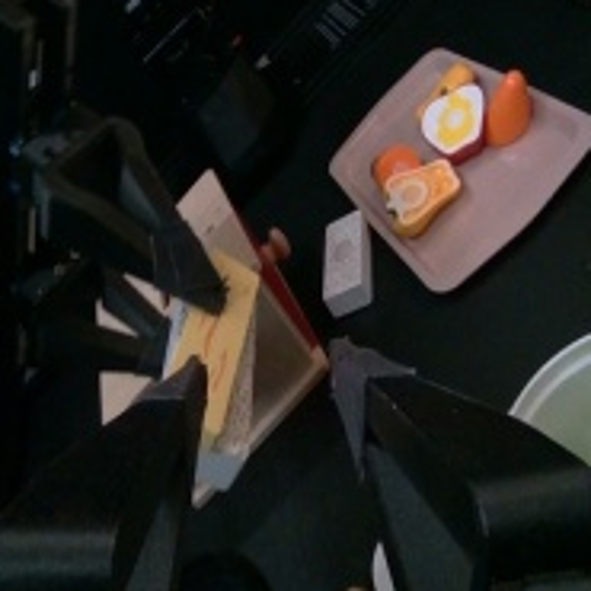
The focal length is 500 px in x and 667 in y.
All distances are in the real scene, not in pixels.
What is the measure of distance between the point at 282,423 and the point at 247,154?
1.000 ft

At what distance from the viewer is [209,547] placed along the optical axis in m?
0.41

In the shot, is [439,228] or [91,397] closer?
[439,228]

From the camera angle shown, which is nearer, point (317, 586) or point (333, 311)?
point (317, 586)

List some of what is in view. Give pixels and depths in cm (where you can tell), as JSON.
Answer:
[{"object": "slab", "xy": [234, 375]}, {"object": "tray", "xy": [535, 183], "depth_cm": 39.9}]

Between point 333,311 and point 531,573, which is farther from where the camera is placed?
point 333,311

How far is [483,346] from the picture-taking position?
0.36 m

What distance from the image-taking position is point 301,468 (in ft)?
1.30

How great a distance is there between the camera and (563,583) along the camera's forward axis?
0.07m

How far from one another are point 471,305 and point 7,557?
0.36 meters

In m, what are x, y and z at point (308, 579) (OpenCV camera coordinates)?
(0.009, 0.148, 0.348)

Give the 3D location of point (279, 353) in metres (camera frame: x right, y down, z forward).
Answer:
(-0.013, 0.035, 0.408)

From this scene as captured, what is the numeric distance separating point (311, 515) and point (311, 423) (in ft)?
0.20

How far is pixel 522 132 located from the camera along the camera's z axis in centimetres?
43.0

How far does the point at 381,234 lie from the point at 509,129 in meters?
0.12

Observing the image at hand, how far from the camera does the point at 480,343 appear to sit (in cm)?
36.5

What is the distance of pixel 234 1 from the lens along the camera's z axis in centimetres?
77.3

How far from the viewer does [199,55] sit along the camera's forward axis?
618mm
